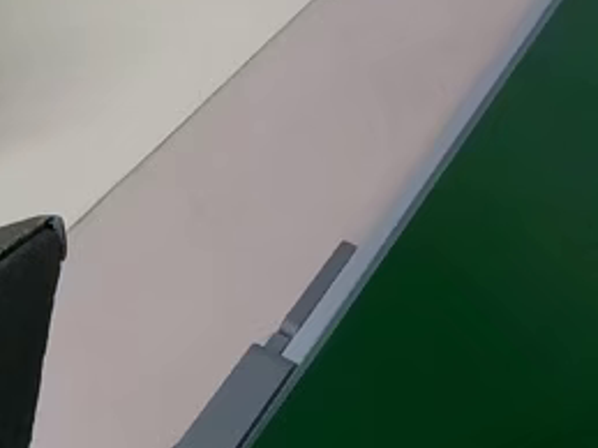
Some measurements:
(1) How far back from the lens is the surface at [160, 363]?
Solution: 298 millimeters
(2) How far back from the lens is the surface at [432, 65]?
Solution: 405 millimeters
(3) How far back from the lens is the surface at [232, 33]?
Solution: 414 millimeters
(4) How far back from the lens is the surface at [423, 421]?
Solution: 225 millimeters
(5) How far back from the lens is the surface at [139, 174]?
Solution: 354 millimeters
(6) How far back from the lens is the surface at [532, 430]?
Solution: 223 millimeters
